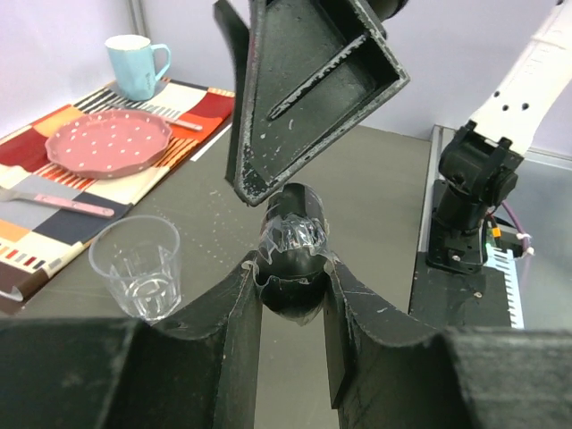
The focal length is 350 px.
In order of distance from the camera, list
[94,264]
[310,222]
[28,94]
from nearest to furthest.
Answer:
[310,222]
[94,264]
[28,94]

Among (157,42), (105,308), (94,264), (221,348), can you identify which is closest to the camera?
(221,348)

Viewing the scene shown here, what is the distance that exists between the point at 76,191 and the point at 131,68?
30.7cm

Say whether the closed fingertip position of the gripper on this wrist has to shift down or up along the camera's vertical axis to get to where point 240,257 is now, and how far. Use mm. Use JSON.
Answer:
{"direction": "down", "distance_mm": 36}

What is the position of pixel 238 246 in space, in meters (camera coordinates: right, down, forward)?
(-0.070, 0.042, 0.466)

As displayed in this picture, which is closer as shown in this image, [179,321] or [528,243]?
[179,321]

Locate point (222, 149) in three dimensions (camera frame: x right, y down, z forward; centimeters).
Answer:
(-12.2, -11.8, 63.1)

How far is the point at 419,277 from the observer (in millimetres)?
448

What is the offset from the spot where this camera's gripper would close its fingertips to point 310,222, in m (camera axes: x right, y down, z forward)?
(0.006, -0.016, -0.026)

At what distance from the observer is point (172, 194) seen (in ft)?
1.744

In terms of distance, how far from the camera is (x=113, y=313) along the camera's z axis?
1.250 feet

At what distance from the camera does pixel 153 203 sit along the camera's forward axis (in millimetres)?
514

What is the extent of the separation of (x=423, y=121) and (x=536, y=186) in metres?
0.256

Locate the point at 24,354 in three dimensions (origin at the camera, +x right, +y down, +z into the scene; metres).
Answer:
(-0.024, 0.013, 0.032)

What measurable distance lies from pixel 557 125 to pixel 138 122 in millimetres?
797

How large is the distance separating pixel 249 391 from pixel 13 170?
0.624 m

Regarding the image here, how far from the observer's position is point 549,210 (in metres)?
0.569

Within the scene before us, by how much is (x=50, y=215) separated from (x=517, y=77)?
24.17 inches

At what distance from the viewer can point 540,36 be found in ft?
1.220

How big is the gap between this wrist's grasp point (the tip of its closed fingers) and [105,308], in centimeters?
32.3

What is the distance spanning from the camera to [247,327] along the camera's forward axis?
0.295 feet

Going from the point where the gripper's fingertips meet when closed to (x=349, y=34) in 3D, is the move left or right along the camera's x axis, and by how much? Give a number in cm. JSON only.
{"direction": "right", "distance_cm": 2.2}

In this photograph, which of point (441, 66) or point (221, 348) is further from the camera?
point (441, 66)

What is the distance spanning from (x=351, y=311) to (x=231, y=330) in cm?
2.9

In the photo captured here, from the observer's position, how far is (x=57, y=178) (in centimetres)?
53.6

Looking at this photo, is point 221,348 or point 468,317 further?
point 468,317

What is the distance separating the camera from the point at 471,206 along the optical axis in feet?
1.515
